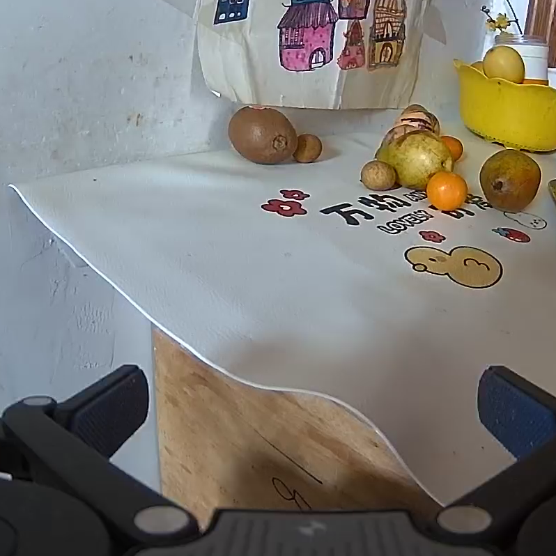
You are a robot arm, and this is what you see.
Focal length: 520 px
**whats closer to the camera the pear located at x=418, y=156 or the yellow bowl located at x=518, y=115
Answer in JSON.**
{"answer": "pear"}

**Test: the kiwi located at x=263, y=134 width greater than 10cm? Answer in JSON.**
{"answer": false}

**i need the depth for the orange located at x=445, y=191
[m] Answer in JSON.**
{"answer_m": 0.400}

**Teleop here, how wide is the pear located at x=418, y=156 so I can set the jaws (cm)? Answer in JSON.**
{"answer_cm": 4.6}

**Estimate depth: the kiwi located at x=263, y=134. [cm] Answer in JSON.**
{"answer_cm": 42.6}

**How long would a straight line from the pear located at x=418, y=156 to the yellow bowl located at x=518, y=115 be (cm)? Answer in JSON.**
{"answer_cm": 30.7}

